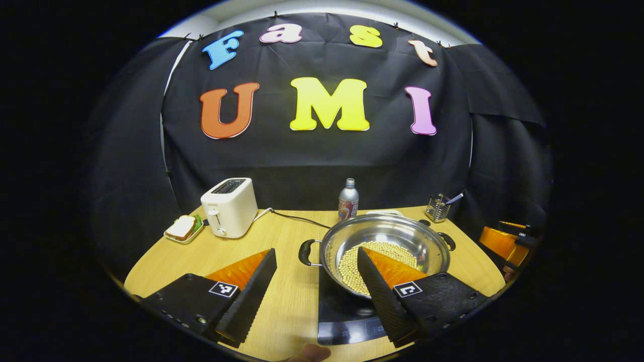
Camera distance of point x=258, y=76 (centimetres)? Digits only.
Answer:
53.1
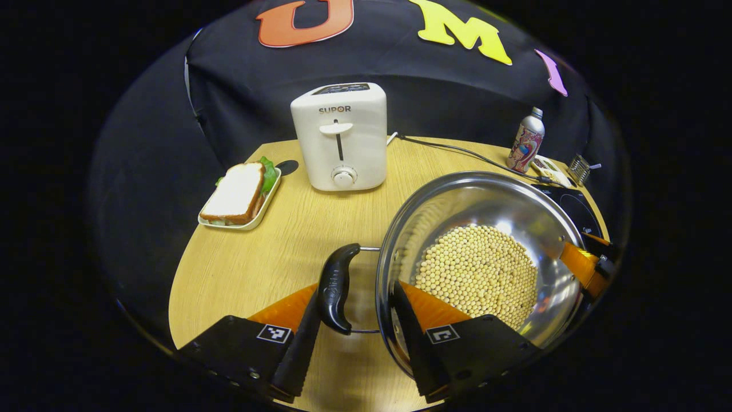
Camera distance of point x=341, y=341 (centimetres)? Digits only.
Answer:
13.0
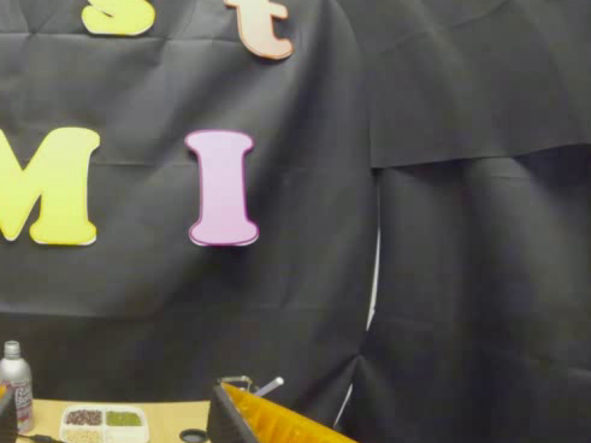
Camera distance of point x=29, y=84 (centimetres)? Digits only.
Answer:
72.1
